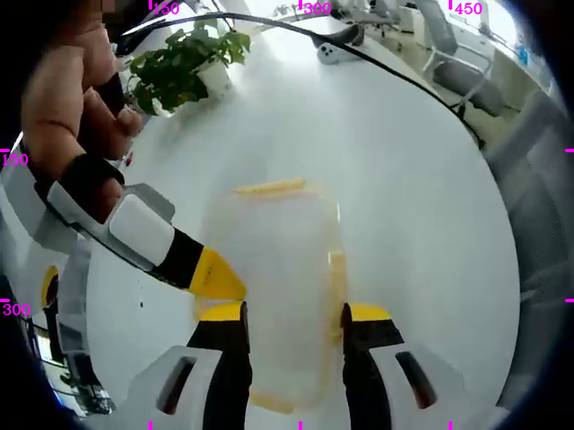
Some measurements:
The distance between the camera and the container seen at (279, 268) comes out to 21 centimeters.
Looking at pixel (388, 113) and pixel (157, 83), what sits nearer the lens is pixel (388, 113).
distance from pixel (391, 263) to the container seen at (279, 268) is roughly 12 centimeters
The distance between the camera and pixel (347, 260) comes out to 19 centimeters.
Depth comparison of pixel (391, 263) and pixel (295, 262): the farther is pixel (295, 262).
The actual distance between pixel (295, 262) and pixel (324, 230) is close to 5 centimeters.
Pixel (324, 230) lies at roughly 21 centimeters from the camera.
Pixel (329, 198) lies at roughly 22 centimeters from the camera.
